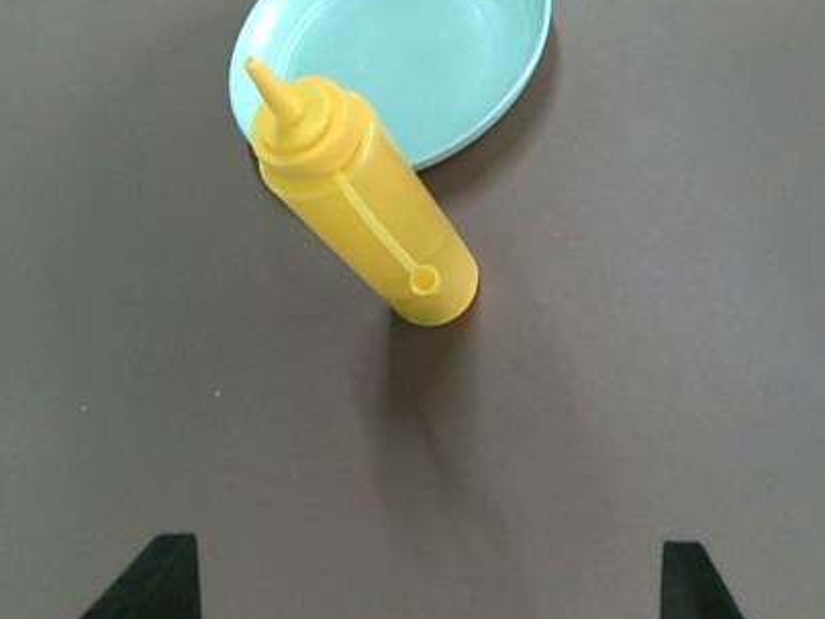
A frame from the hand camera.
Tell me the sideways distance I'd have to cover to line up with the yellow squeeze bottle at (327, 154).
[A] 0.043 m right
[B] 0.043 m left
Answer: B
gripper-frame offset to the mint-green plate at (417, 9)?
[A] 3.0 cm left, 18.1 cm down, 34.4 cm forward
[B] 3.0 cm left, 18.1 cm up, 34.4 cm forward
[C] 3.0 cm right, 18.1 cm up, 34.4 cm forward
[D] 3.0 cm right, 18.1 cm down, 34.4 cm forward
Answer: B
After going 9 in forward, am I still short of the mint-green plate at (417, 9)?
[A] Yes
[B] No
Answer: A
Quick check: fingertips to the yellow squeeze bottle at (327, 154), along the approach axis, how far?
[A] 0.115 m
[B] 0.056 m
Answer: A
